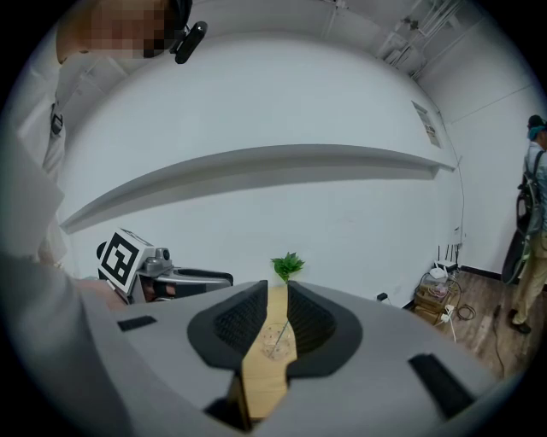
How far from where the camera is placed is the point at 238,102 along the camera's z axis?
554 millimetres

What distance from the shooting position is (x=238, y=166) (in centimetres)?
72.1

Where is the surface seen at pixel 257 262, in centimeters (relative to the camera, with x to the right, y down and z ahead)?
(-10.7, 26.3, 73.4)

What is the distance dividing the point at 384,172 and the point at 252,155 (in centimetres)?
98.8

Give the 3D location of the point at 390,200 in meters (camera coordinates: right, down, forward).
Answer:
(0.893, -0.140, 0.810)

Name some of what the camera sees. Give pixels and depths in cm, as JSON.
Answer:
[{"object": "cup", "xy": [273, 338], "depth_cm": 32.7}]

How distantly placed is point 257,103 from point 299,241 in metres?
0.822

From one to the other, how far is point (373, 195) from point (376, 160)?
294mm

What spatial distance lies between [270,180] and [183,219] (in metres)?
0.589

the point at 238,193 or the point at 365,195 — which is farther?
the point at 365,195

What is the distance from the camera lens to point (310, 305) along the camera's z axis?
0.234 feet

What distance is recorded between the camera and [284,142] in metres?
0.578

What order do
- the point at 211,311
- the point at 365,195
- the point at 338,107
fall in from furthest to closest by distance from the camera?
the point at 365,195 → the point at 338,107 → the point at 211,311

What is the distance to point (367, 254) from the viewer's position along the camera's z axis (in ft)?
2.605

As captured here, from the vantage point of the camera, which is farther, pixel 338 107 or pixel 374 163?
pixel 374 163

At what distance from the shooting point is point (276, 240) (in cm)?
74.3

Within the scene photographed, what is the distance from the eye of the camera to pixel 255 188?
732 millimetres

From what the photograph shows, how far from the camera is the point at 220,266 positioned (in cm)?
71.7
